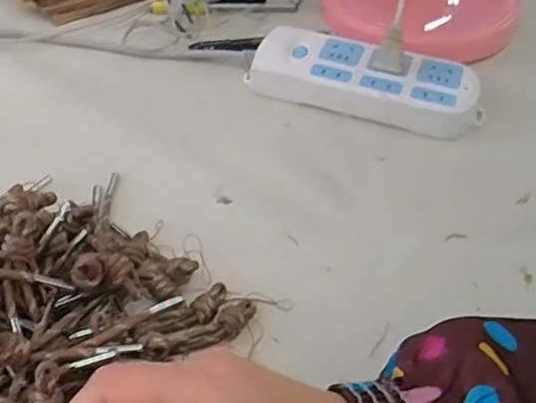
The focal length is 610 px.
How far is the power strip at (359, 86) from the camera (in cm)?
51.0
